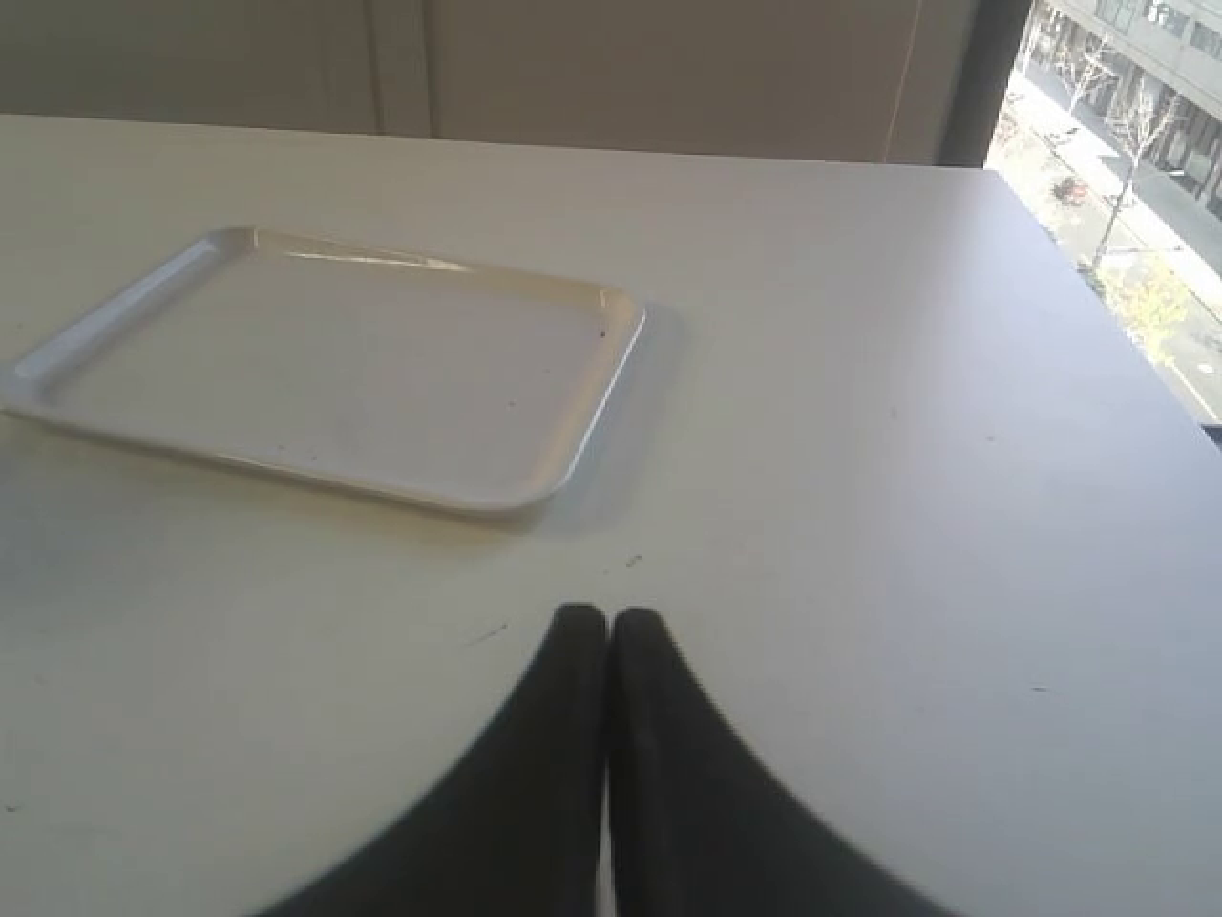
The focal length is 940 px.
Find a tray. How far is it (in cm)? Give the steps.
Location: (346, 365)
Opposite edges: (73, 324), (603, 410)
Span in the image = √((603 - 73)² + (410 - 324)²) = 537 px
Real span ≈ 26.1 cm
Distance from the camera = focal length × real span / span in the image = 940 × 26.1 / 537 = 45.7 cm
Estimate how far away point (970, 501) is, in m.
0.380
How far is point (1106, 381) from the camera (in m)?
0.457
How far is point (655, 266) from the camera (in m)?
0.541
